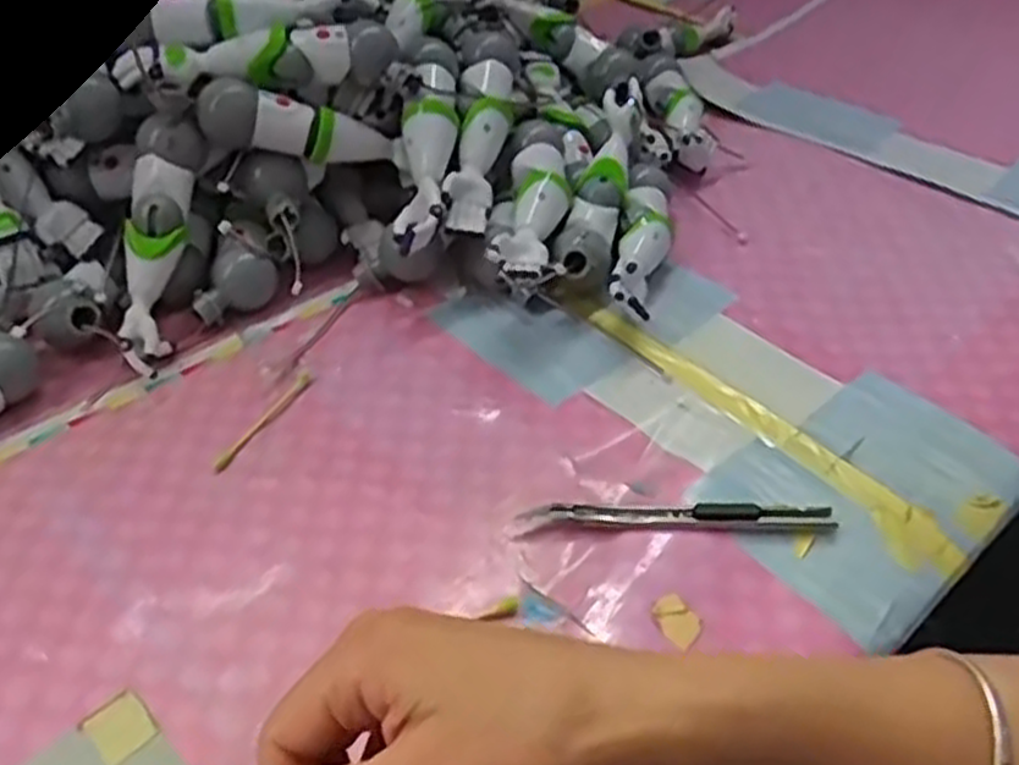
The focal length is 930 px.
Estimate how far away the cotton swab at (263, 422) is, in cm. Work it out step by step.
Opposite edges: (309, 373), (215, 473)
Physical span across the line of sight: about 6.8 cm
Apparent span = sqrt((309 - 215)^2 + (473 - 373)^2) = 137 px
Depth = focal length * physical span / apparent span = 930 * 6.8 / 137 = 46.2 cm
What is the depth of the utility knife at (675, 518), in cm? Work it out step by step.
Opposite edges: (516, 516), (832, 516)
Physical span across the line of sight: about 13.9 cm
Apparent span = 832 - 516 = 316 px
Depth = focal length * physical span / apparent span = 930 * 13.9 / 316 = 40.9 cm
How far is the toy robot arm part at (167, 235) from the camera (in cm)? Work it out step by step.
Opposite edges: (177, 115), (143, 356)
Physical span across the line of sight: about 13.0 cm
Apparent span = sqrt((177 - 143)^2 + (356 - 115)^2) = 243 px
Depth = focal length * physical span / apparent span = 930 * 13.0 / 243 = 49.8 cm
